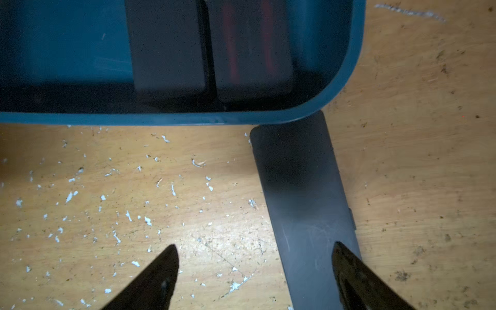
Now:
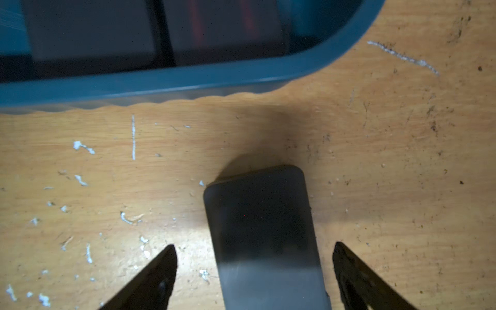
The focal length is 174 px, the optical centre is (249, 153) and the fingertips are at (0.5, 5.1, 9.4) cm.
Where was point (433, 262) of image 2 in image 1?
[452, 191]
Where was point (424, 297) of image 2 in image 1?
[445, 222]
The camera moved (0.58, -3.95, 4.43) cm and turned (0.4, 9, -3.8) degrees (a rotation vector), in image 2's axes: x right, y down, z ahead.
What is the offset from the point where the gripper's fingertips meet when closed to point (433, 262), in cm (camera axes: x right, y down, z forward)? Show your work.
In image 1: (452, 191)
Lens distortion: small
With the camera's turn undone = (452, 191) rotated by (-0.4, -9, 3.8) degrees = (395, 197)
Parallax in y = 197 - 262 = -65 px
Pixels from centre = 197 - 153 = 44 px
Depth = (focal length * move down - pixels from centre * move ahead) / parallax = (174 * (-3.95) - 44 * 4.43) / (-65) = (-687.3 - 194.92) / (-65) = -882.22 / (-65) = 13.6 cm
Right of the camera: about 14.4 cm
Down from the camera: about 8.0 cm
From the fingertips = (right, down, depth) - fingertips = (14.4, 8.0, 13.6) - (0.5, 5.1, 9.4) = (13.9, 2.9, 4.2) cm
Between the fingers? no
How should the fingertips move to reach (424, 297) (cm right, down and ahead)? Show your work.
In image 1: (445, 222)
Lens distortion: small
With the camera's turn undone = (445, 222) rotated by (-0.4, -9, 3.8) degrees = (388, 224)
Parallax in y = 224 - 297 = -73 px
Pixels from centre = 224 - 153 = 71 px
Depth = (focal length * move down - pixels from centre * move ahead) / parallax = (174 * (-3.95) - 71 * 4.43) / (-73) = (-687.3 - 314.53) / (-73) = -1001.83 / (-73) = 13.7 cm
Right of the camera: about 13.8 cm
Down from the camera: about 10.6 cm
From the fingertips = (right, down, depth) - fingertips = (13.8, 10.6, 13.7) - (0.5, 5.1, 9.4) = (13.3, 5.5, 4.3) cm
Between the fingers? no
